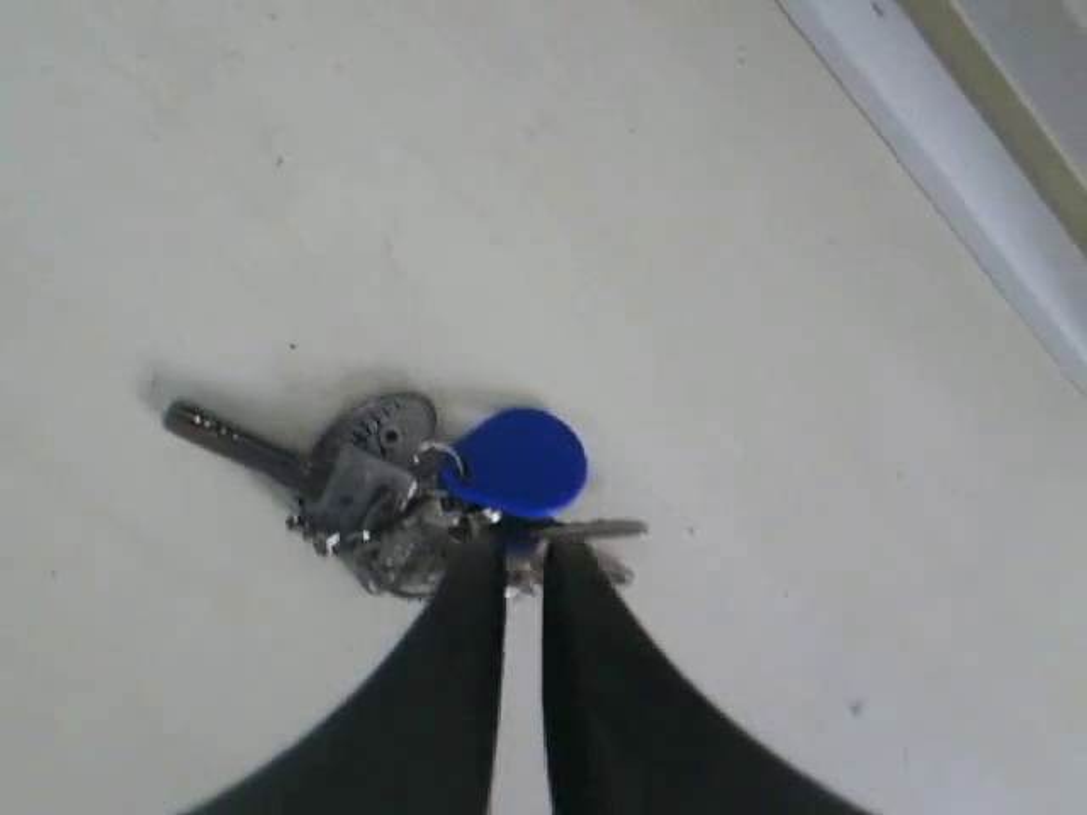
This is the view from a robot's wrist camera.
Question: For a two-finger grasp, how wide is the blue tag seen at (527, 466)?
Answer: 3.5 cm.

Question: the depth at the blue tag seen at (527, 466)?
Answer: 21.7 cm.

